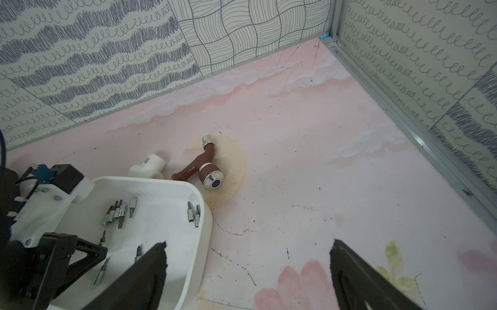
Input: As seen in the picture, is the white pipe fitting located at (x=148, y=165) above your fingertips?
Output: yes
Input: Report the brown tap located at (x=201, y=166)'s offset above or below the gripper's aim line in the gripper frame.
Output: down 7.3 centimetres
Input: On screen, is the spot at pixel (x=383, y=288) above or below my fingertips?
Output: below
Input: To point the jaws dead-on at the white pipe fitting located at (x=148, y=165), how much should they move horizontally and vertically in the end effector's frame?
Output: left 18.7 centimetres / down 8.2 centimetres
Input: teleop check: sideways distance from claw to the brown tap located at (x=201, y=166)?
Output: left 8.2 centimetres
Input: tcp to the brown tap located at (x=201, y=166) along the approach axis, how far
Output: about 20.2 centimetres
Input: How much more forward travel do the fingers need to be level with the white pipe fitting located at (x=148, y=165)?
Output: about 21.9 centimetres
